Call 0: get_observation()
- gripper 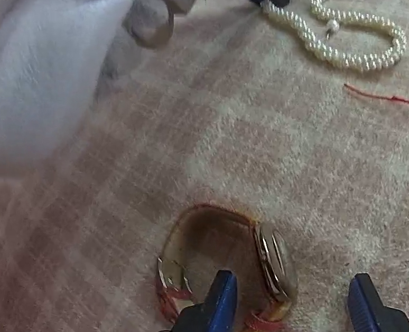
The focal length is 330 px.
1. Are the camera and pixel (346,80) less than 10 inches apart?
yes
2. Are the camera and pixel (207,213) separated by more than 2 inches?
yes
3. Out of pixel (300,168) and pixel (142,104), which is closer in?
Between pixel (142,104) and pixel (300,168), the nearer to the camera turns out to be pixel (300,168).
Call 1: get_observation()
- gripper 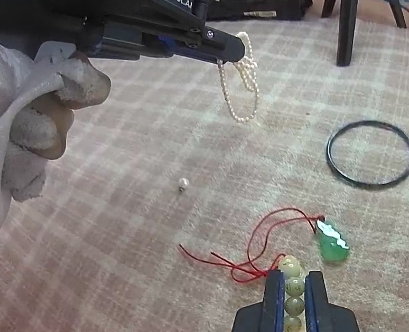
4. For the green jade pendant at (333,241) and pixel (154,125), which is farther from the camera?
Of the pair the green jade pendant at (333,241) and pixel (154,125), the one farther out is pixel (154,125).
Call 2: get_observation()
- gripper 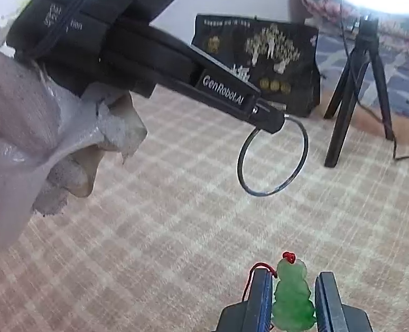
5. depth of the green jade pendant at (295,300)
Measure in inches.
The z-distance from the camera to the green jade pendant at (295,300) is 4.2 inches.
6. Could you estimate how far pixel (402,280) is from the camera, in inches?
From the lens, pixel (402,280) is about 9.5 inches away.
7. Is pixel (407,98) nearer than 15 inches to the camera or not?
no
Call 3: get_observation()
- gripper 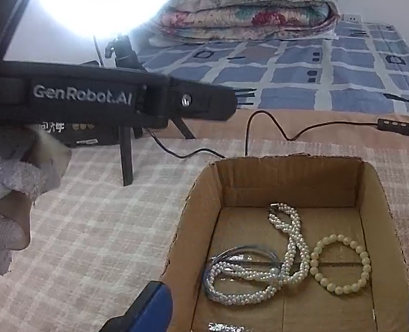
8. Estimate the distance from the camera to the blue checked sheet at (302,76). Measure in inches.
The range from the camera to the blue checked sheet at (302,76) is 29.2 inches.
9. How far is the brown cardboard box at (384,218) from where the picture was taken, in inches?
The brown cardboard box at (384,218) is at a depth of 9.4 inches.
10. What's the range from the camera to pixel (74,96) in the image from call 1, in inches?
Pixel (74,96) in the image from call 1 sits 6.0 inches from the camera.
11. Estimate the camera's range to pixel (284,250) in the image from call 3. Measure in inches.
Pixel (284,250) in the image from call 3 is at a depth of 11.6 inches.
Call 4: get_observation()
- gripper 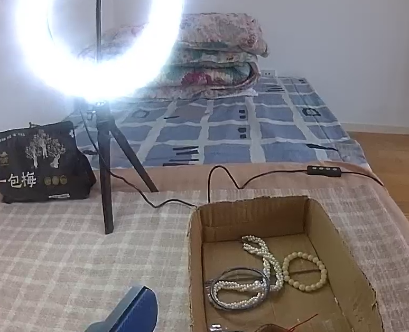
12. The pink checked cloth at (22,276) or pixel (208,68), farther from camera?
Of the pink checked cloth at (22,276) and pixel (208,68), the one sitting further away is pixel (208,68).
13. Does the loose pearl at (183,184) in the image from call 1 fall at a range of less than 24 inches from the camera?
yes
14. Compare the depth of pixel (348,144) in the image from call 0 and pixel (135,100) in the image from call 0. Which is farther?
Comparing pixel (135,100) in the image from call 0 and pixel (348,144) in the image from call 0, the more distant object is pixel (135,100) in the image from call 0.
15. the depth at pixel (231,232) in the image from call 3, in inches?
Pixel (231,232) in the image from call 3 lies at roughly 13.0 inches from the camera.
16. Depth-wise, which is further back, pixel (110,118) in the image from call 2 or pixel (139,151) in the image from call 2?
From the camera's viewpoint, the farther of pixel (110,118) in the image from call 2 and pixel (139,151) in the image from call 2 is pixel (139,151) in the image from call 2.
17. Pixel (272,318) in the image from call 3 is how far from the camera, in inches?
The camera depth at pixel (272,318) in the image from call 3 is 9.6 inches.
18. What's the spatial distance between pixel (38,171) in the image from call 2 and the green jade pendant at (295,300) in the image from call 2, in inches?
Between pixel (38,171) in the image from call 2 and the green jade pendant at (295,300) in the image from call 2, the distance is 4.8 inches.
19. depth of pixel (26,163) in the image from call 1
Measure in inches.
The camera depth at pixel (26,163) in the image from call 1 is 5.6 inches.
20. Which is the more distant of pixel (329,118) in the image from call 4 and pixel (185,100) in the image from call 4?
From the camera's viewpoint, the farther of pixel (329,118) in the image from call 4 and pixel (185,100) in the image from call 4 is pixel (185,100) in the image from call 4.
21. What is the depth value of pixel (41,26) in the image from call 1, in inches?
Pixel (41,26) in the image from call 1 has a depth from the camera of 5.0 inches.
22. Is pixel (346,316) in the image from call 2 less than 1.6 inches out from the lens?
no
